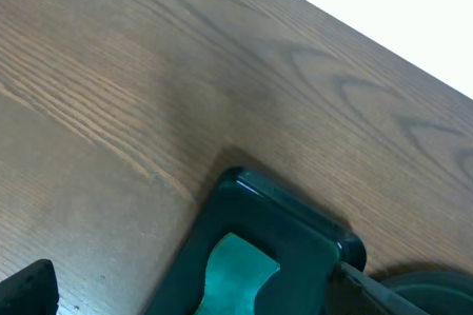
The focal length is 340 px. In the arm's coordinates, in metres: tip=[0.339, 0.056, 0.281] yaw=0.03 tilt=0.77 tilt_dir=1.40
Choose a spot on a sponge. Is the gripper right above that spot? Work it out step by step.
Sponge: at (232, 284)
Spot straight below the gripper: (139, 266)
Gap right in the picture ≈ 0.095 m
Gap up in the picture ≈ -0.018 m
Picture right, in the arm's axes = (cos(yaw), sin(yaw)) = (cos(0.03), sin(0.03)) = (1.000, 0.030)
Picture up, in the arm's axes = (-sin(yaw), cos(yaw)) = (-0.030, 1.000)
Move = gap right × picture right + gap up × picture up = 0.095 × (1.000, 0.030) + (-0.018) × (-0.030, 1.000) = (0.096, -0.015) m
Target = tip + move = (0.339, 0.056) + (0.096, -0.015) = (0.435, 0.041) m
Distance to move = √(0.096² + (-0.015)²) = 0.097 m
Lined up (within 0.02 m)? 0.097 ≥ 0.02, so no
